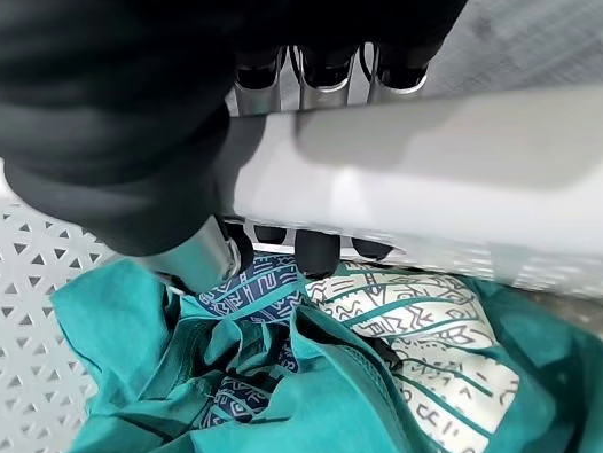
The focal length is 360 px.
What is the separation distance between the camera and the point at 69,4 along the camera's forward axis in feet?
0.116

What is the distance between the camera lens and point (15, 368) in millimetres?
158

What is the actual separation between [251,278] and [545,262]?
0.297 feet

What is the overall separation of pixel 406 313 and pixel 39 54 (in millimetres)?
119

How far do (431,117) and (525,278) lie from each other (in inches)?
2.42

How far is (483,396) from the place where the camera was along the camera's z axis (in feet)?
0.399

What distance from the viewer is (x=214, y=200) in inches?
3.07

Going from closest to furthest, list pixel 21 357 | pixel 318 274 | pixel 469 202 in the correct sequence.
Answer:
pixel 469 202
pixel 318 274
pixel 21 357

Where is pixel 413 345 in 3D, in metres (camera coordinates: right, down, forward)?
(0.041, 0.043, 0.132)

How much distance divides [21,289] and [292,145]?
0.154 m

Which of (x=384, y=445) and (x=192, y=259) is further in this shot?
(x=384, y=445)

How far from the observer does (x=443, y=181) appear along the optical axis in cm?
6.3

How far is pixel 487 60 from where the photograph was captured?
0.577 meters

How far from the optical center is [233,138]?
0.079m

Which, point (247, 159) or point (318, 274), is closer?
point (247, 159)

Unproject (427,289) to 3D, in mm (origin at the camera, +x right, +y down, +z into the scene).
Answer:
(43, 22, 125)

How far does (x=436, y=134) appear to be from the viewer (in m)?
0.064

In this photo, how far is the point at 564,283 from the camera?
99mm

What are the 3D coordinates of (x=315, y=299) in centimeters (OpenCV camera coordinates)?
(0.5, 2.7, 13.4)

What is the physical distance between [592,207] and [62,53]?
0.073 m

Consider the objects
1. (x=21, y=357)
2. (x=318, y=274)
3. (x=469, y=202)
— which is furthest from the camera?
(x=21, y=357)

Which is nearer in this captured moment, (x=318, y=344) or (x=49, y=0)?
(x=49, y=0)

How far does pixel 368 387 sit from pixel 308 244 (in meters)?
0.067
